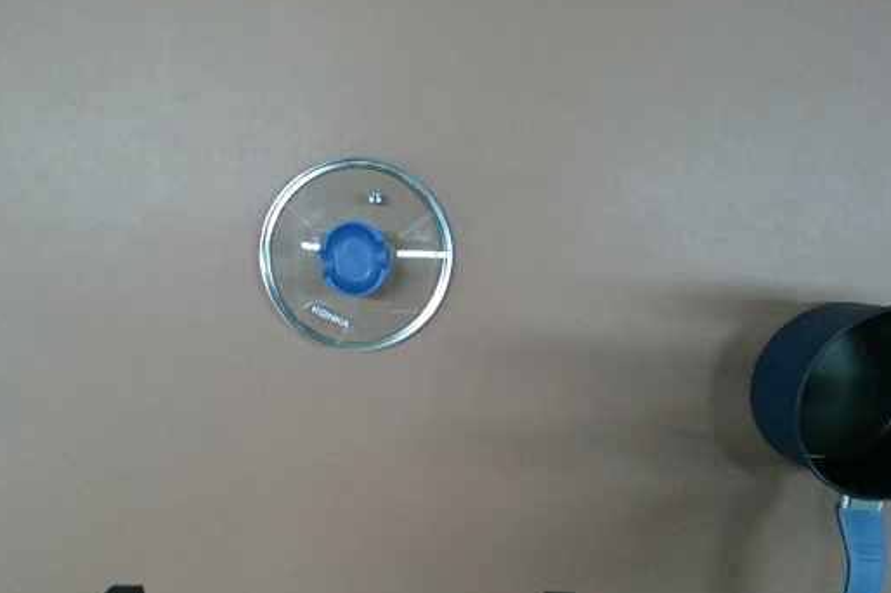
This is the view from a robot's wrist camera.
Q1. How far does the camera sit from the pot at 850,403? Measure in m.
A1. Approximately 0.635 m

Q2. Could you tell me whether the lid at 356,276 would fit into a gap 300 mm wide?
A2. Yes

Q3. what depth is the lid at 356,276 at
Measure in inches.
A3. Approximately 21.9 in

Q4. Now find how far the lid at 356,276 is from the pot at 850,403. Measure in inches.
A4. Approximately 19.1 in

